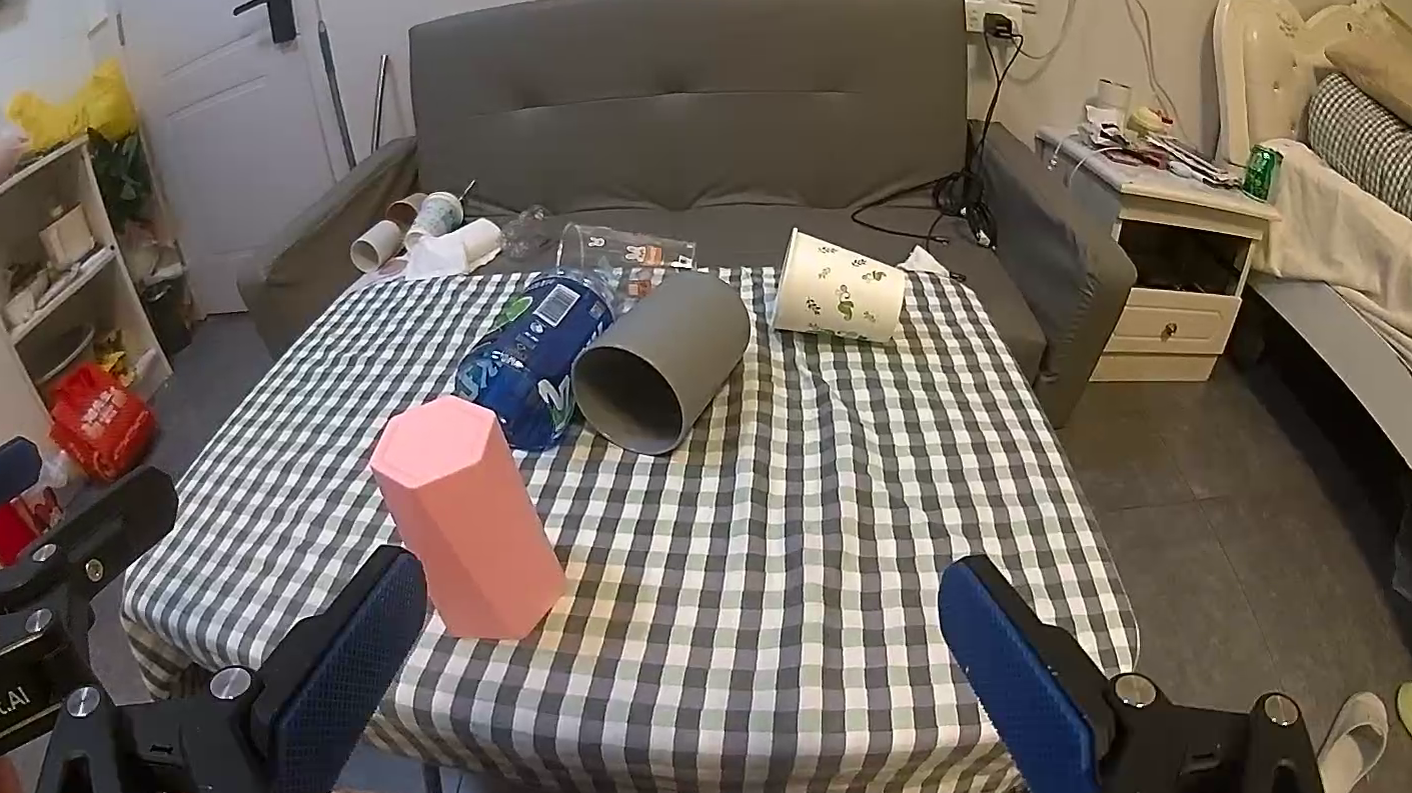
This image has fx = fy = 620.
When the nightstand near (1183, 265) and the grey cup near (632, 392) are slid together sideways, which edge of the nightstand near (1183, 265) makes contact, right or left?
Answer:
left
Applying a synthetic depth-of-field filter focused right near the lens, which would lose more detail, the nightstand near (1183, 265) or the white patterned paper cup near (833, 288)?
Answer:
the nightstand
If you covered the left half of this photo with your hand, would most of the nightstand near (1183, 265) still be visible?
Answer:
yes
